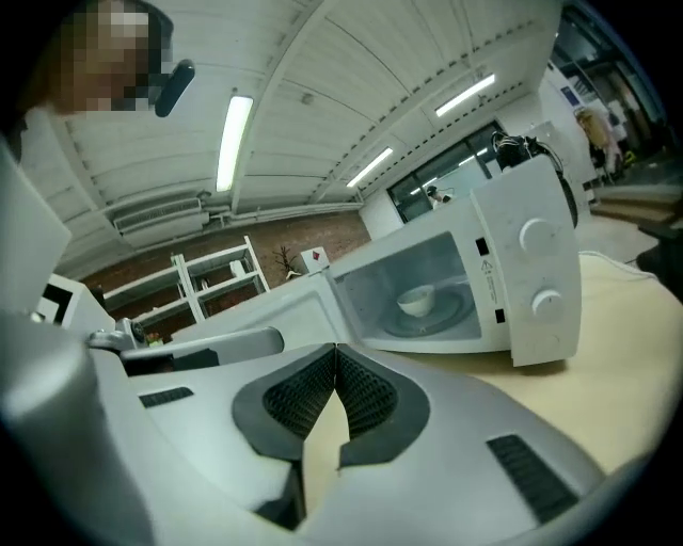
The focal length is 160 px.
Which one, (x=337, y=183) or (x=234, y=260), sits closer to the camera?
(x=234, y=260)

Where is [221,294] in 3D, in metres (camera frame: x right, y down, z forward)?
(-1.884, 0.418, 2.263)

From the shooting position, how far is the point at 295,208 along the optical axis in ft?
10.667

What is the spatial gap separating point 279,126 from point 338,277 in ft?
7.504

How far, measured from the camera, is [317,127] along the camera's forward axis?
6.071ft

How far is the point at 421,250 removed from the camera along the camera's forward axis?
0.473m

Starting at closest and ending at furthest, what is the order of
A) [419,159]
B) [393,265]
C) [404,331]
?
1. [404,331]
2. [393,265]
3. [419,159]

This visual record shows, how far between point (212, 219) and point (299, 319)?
3.022 m

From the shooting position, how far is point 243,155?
1.563 m

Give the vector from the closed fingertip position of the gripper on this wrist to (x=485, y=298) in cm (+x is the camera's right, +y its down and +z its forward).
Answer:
(21.2, -1.2, 7.4)

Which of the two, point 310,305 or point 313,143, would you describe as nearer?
point 310,305

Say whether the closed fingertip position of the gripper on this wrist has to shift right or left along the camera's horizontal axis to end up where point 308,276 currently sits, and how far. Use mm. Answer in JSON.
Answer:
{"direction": "left", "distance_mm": 63}

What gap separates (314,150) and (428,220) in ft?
9.446

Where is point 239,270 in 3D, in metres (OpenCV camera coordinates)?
(-1.459, 0.021, 2.175)

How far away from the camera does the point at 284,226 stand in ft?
11.341

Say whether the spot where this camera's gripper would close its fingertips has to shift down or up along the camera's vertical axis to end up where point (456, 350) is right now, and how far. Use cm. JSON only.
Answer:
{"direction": "down", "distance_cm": 9.3}

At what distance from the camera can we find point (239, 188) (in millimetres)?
2084

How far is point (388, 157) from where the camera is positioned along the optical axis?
11.188ft

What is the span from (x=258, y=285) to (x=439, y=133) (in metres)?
5.236

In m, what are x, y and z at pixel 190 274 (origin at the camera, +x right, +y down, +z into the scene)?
(-2.252, 0.087, 1.960)

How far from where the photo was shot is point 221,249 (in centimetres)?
254.5

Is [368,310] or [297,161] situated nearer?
[368,310]

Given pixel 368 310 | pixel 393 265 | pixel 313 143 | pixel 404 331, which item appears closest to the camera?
pixel 404 331

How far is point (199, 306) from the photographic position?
5.425 ft

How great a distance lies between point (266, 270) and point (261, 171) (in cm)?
175.5

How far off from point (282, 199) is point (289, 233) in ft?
2.559

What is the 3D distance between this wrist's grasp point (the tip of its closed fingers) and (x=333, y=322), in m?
0.290
